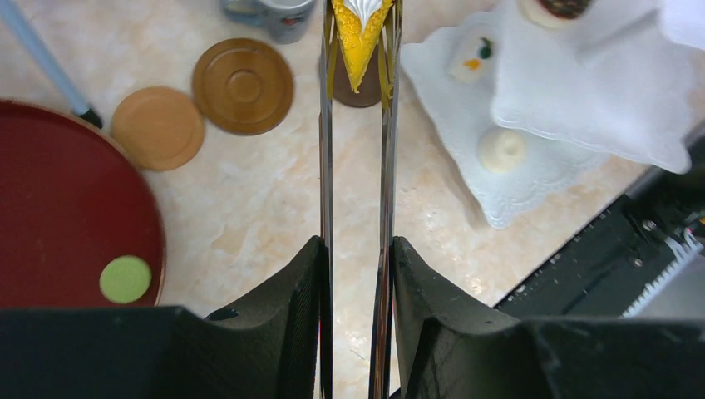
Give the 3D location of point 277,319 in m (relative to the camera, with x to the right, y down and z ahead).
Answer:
(-0.015, 0.023, 0.068)

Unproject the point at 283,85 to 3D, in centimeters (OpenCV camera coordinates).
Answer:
(-8.4, -12.9, 40.4)

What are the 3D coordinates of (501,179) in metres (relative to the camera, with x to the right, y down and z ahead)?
(0.178, -0.024, 0.447)

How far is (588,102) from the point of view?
32.4 cm

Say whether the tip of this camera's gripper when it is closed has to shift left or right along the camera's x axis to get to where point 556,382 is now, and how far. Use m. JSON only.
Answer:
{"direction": "right", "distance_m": 0.018}

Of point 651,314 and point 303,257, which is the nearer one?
point 303,257

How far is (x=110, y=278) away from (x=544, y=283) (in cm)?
48.7

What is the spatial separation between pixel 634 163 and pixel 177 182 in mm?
594

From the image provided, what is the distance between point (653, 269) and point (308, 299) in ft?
1.87

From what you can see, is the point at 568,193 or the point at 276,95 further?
the point at 568,193

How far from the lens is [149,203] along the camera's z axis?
1.183 ft

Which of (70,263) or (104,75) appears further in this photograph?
(104,75)

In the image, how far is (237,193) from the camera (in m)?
0.39

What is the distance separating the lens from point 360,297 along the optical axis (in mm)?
404

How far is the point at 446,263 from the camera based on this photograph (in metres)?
0.43

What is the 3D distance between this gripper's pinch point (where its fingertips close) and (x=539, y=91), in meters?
0.25

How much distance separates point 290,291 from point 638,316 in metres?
0.56

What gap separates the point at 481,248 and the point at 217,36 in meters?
0.40

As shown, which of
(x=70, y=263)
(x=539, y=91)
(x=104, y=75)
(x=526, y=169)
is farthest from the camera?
(x=526, y=169)

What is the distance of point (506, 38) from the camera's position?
1.033ft

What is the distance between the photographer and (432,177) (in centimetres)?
43.7

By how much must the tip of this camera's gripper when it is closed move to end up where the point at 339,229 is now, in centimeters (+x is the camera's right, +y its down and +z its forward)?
(-2.1, 1.4, 25.9)

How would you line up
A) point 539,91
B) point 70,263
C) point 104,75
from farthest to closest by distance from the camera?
1. point 104,75
2. point 70,263
3. point 539,91

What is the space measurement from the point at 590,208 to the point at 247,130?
17.68 inches

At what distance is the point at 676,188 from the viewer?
485 mm

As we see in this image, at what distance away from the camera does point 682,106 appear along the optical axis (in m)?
0.34

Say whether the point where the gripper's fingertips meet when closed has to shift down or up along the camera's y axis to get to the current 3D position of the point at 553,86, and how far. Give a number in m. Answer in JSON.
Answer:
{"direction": "up", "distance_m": 0.120}
